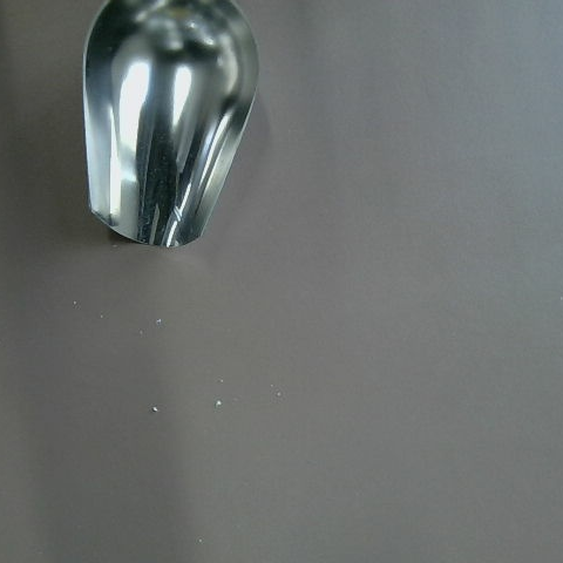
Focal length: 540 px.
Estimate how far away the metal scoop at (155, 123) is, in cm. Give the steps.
Physical span ≈ 9.0 cm
Endpoints: (86, 123), (245, 123)
Span in the image = 245 − 86 = 159 px
Distance = focal length × physical span ÷ span in the image = 540 × 9.0 ÷ 159 = 30.6 cm
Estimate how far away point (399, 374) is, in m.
0.34
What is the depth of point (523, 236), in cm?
33.4
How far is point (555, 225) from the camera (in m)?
0.33
